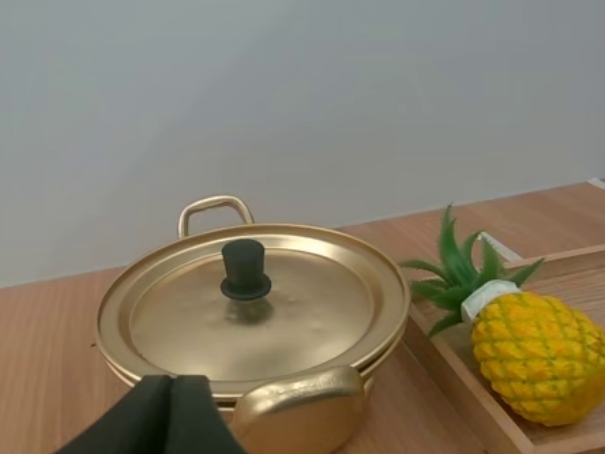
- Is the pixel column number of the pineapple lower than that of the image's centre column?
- no
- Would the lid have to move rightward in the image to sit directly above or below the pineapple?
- yes
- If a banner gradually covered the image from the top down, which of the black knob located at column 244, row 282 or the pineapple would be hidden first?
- the black knob
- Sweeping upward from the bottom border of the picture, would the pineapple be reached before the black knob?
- yes
